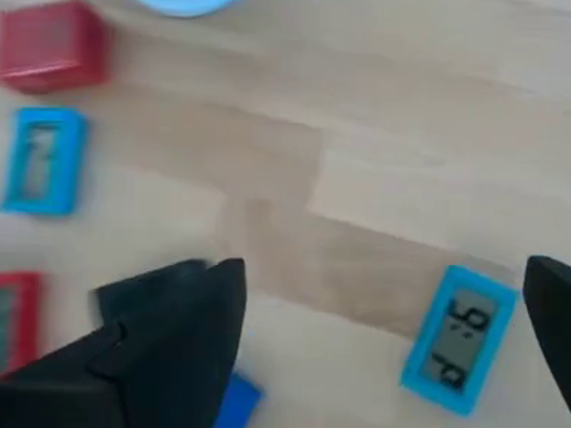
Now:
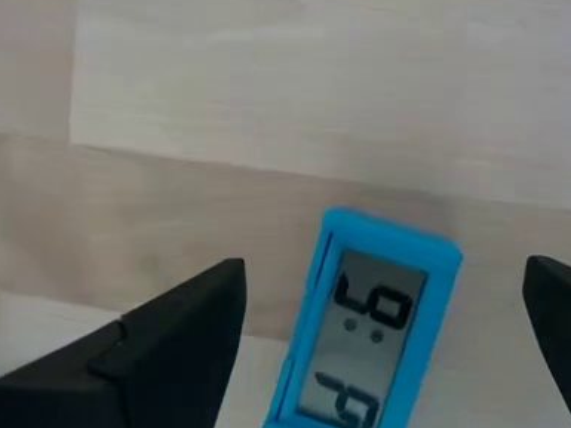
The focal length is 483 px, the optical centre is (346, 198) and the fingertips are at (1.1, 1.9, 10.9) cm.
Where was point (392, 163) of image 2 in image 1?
[483, 246]
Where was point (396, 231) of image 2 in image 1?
[484, 279]
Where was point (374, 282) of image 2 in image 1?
[469, 305]
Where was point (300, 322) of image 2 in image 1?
[426, 323]
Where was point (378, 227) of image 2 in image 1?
[475, 276]
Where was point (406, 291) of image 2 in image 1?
[486, 312]
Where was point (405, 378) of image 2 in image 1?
[482, 359]
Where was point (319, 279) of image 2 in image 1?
[440, 300]
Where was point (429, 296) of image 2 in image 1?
[499, 315]
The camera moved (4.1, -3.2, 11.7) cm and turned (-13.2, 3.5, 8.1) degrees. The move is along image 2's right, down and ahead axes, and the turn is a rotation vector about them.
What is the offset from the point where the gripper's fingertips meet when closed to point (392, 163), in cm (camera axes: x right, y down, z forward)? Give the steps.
Match in image 1: (483, 246)
Lens distortion: small
Corrected for the turn = (483, 246) rotated by (13.2, -3.5, -8.1) degrees = (450, 117)
Parallax in x = 450 - 392 = 58 px
Pixels from centre = 450 - 346 = 104 px
Depth = (focal length * move right - pixels from centre * move ahead) / parallax = (483 * 4.1 - 104 * 11.7) / 58 = (1980.3 - 1216.8) / 58 = 763.5 / 58 = 13.2 cm
Right of the camera = (x - centre x) * depth / focal length = (392 - 346) * 13.2 / 483 = 1.3 cm
Down from the camera = (y - centre y) * depth / focal length = (163 - 198) * 13.2 / 483 = -1.0 cm
From the fingertips = (right, down, depth) - fingertips = (1.3, -1.0, 13.2) - (1.1, 1.9, 10.9) = (0.2, -2.9, 2.3) cm
Is that point where the fingertips would close? no
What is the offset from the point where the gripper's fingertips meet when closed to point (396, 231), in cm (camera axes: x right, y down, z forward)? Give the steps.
Match in image 1: (484, 279)
Lens distortion: small
Corrected for the turn = (484, 279) rotated by (13.2, -3.5, -8.1) degrees = (454, 149)
Parallax in y = 149 - 231 = -82 px
Pixels from centre = 149 - 198 = -49 px
Depth = (focal length * move down - pixels from centre * move ahead) / parallax = (483 * (-3.2) - (-49) * 11.7) / (-82) = (-1545.6 - (-573.3)) / (-82) = -972.3 / (-82) = 11.9 cm
Right of the camera = (x - centre x) * depth / focal length = (396 - 346) * 11.9 / 483 = 1.2 cm
Down from the camera = (y - centre y) * depth / focal length = (231 - 198) * 11.9 / 483 = 0.8 cm
From the fingertips = (right, down, depth) - fingertips = (1.2, 0.8, 11.9) - (1.1, 1.9, 10.9) = (0.1, -1.1, 1.0) cm
Is that point where the fingertips would close? maybe
